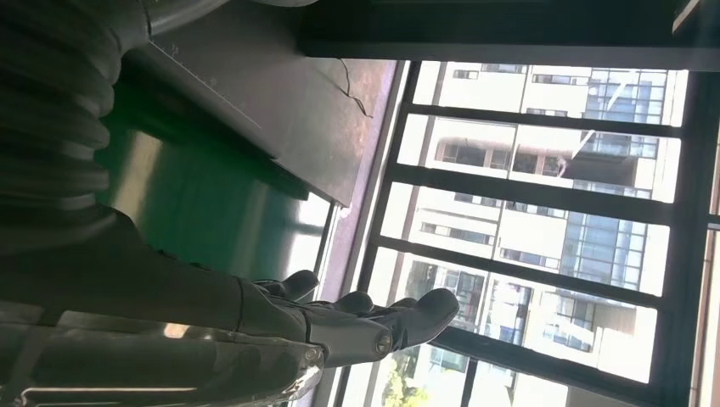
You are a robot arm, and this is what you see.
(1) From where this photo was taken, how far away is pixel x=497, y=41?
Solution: 375 millimeters
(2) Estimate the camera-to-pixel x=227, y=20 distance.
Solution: 336 millimeters
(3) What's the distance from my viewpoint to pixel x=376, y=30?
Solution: 415 millimeters
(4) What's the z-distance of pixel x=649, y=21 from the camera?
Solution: 328 millimeters
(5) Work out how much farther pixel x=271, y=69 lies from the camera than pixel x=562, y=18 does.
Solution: 61 millimeters
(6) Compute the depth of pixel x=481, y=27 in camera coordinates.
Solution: 378 millimeters
